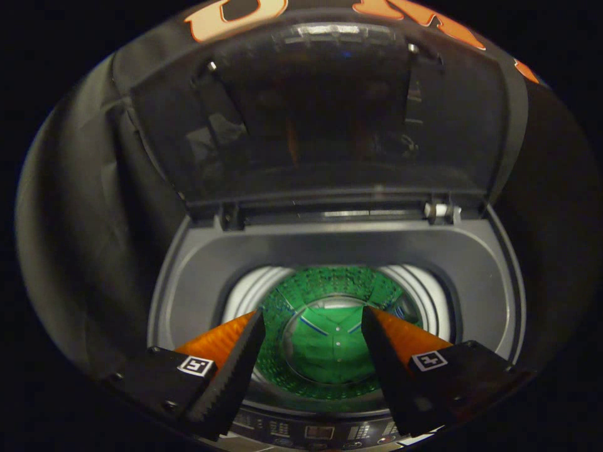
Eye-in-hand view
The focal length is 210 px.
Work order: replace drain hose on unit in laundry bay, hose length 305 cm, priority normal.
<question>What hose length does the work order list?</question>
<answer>The work order lists a hose length of 305 cm.</answer>
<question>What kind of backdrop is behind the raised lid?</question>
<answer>There is a black backdrop with large orange lettering partly visible at the top.</answer>
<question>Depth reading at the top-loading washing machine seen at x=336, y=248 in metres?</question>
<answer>~0.223 metres</answer>
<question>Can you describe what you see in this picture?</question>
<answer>Two black and orange gripper fingers reach toward an open top-loading washing machine with a green-looking drum, its dark see-through lid raised.</answer>
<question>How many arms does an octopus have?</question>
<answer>An octopus has eight arms.</answer>
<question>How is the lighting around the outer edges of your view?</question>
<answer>Very dark.</answer>
